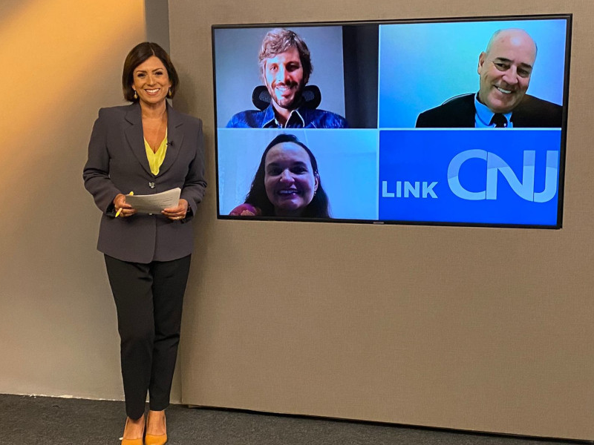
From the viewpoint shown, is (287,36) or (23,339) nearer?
(287,36)

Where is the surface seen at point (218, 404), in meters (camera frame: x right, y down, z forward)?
(-0.38, 0.87, 3.41)

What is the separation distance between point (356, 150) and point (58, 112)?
4.80 feet

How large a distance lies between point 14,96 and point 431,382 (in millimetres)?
2387

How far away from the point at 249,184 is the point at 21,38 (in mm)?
1330

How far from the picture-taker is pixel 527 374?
307 cm

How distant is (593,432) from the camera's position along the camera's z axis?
3.07 m

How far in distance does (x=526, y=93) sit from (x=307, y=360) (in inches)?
59.2

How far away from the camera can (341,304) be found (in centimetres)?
319

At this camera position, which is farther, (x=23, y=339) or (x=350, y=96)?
(x=23, y=339)

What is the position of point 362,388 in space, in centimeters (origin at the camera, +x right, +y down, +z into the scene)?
(30, 76, 324)

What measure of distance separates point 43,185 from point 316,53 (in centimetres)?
150

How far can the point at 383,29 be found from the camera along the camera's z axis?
9.69 ft

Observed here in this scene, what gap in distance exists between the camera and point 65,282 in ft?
11.7

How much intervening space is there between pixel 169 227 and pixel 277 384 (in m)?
0.93

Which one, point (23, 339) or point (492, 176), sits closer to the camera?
point (492, 176)

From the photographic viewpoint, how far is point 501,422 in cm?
313

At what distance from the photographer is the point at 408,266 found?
122 inches

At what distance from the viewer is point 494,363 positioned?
309 centimetres

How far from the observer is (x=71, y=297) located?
11.7 feet

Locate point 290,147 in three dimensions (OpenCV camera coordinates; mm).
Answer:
(-28, -330, 3121)
